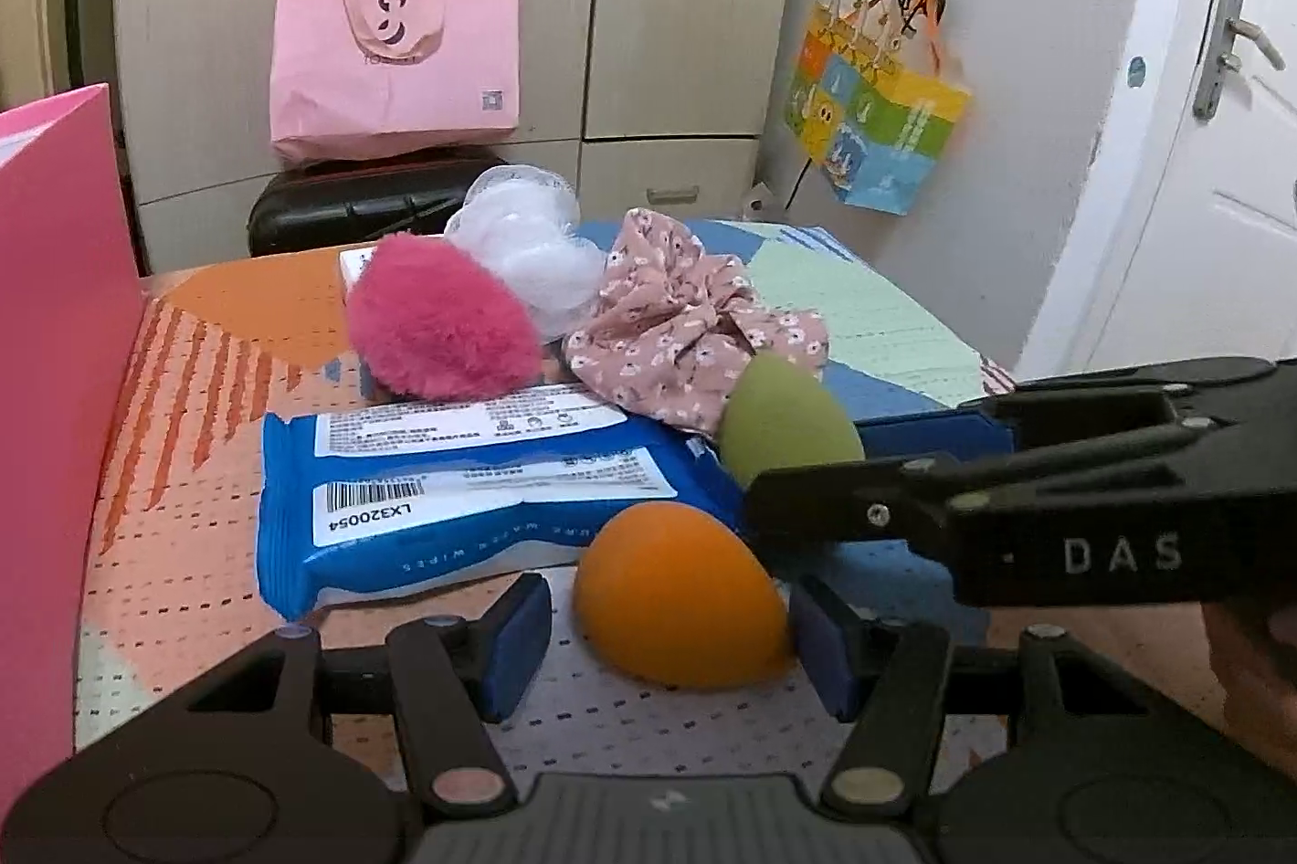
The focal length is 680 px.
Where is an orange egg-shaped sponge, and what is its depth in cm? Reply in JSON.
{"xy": [673, 601], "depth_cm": 13.7}
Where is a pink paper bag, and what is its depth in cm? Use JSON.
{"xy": [394, 53], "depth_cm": 69.4}
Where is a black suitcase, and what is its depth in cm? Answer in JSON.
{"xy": [318, 205], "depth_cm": 70.0}
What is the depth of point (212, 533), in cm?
16.5
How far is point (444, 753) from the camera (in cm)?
6.4
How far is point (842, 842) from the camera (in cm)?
4.9
